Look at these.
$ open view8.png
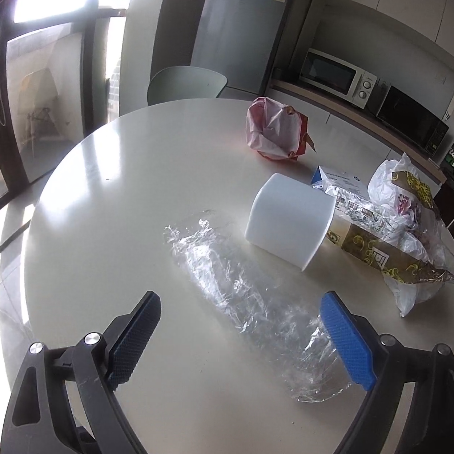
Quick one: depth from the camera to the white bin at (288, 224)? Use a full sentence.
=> The depth of the white bin at (288, 224) is 6.6 in.
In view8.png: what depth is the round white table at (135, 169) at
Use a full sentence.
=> The distance between the lens and the round white table at (135, 169) is 9.4 in.
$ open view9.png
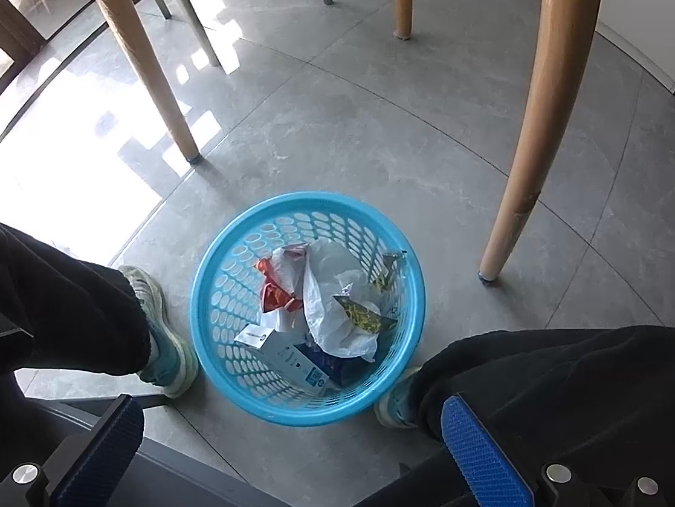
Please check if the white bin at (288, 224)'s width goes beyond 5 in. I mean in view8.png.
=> No
